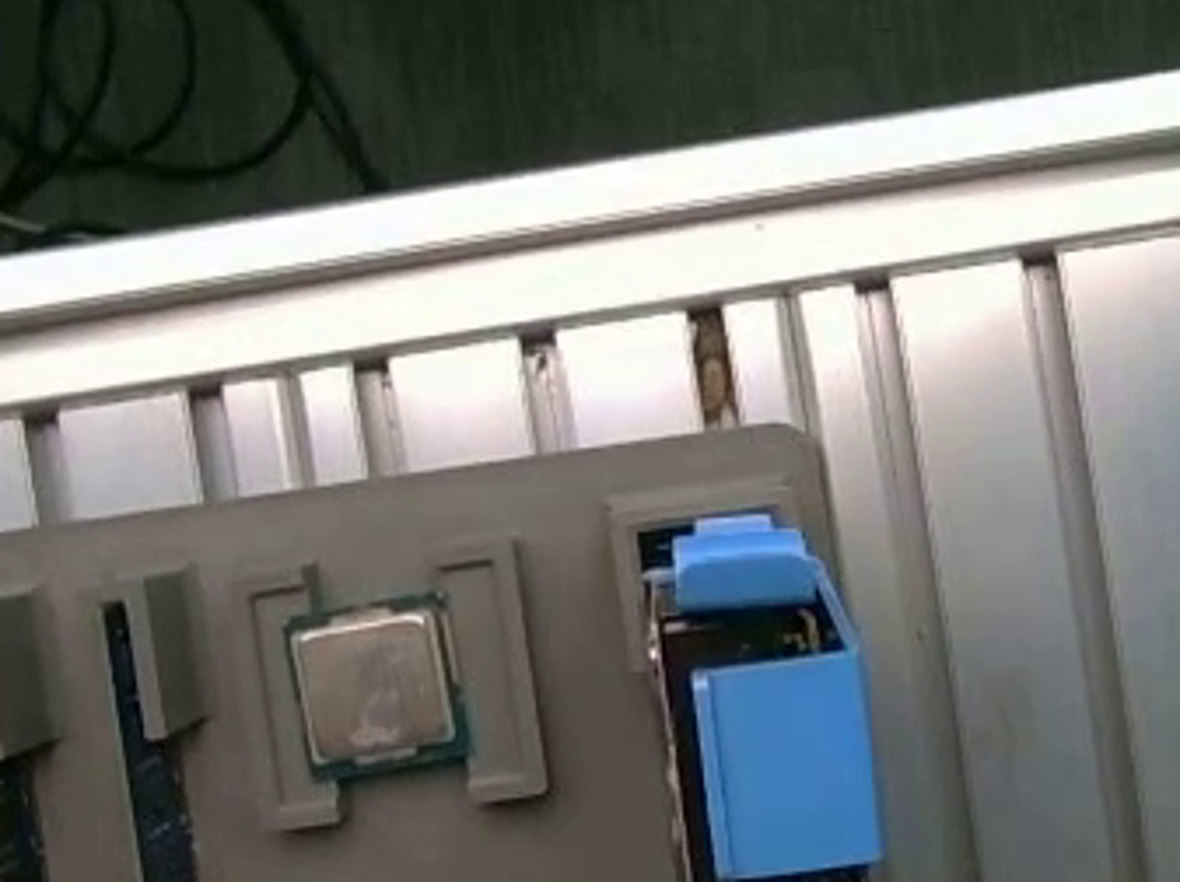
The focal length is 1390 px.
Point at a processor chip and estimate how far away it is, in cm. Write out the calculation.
Pixel: (379, 701)
Endpoints: (361, 610), (392, 765)
Size in pixels = sqrt((392 - 361)^2 + (765 - 610)^2) = 158 px
Physical size: about 3.5 cm
Depth = focal length * physical size / size in pixels = 1390 * 3.5 / 158 = 30.8 cm
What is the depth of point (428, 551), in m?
0.314
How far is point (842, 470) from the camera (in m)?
0.327
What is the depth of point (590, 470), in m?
0.320
